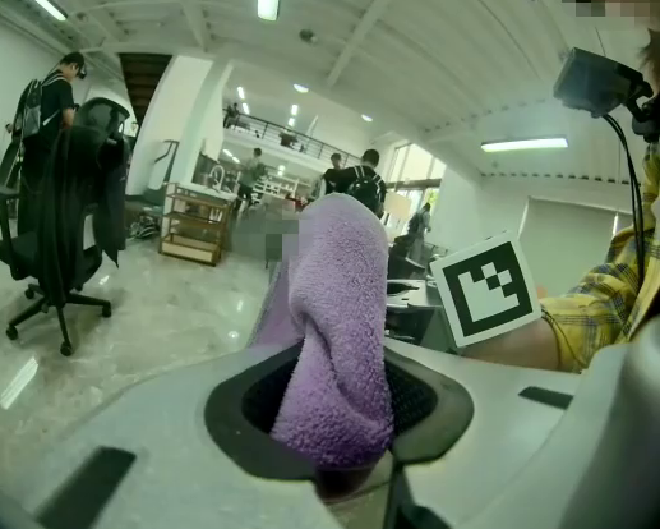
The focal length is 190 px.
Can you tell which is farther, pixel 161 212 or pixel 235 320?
pixel 161 212

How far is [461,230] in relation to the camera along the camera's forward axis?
12.933 feet

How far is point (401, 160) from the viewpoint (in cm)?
513.7

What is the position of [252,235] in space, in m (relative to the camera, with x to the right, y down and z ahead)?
(-1.121, -0.399, 2.644)

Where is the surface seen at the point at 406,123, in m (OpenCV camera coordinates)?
(1.290, -2.325, 2.592)

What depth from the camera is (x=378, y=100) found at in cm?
231.9

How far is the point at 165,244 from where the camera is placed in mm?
1759

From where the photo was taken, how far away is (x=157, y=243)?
1931mm

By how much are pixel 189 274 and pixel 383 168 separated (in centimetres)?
544.4

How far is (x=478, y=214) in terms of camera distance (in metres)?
3.577

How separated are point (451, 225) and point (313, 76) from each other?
13.966 ft

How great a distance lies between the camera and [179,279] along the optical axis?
59.53 inches

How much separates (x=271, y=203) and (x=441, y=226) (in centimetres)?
407.0

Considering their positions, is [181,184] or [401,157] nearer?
[181,184]

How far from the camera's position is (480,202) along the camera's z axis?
3.517 meters

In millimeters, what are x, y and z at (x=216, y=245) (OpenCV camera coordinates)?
(-1329, -194, 2066)

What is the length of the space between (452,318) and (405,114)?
357.8 centimetres

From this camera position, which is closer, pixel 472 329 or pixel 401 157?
pixel 472 329

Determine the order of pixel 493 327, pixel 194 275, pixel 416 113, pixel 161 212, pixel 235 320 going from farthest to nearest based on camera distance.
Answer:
pixel 416 113, pixel 161 212, pixel 194 275, pixel 235 320, pixel 493 327

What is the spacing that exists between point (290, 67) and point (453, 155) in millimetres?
3279

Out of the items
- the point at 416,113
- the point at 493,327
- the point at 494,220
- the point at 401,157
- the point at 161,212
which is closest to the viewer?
the point at 493,327

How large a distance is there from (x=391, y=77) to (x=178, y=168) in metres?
2.983

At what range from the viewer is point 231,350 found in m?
1.077
